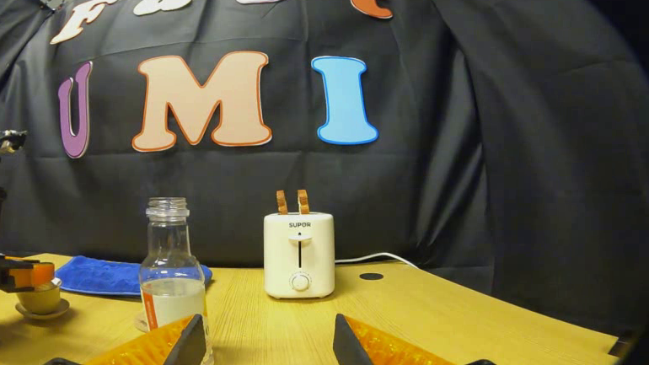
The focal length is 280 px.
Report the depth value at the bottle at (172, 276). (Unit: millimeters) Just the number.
152

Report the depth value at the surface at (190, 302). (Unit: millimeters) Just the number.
153

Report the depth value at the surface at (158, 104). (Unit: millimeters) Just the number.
523

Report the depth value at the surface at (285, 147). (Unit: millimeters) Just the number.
589

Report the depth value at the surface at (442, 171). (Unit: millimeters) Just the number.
624

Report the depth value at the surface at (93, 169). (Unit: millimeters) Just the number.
501

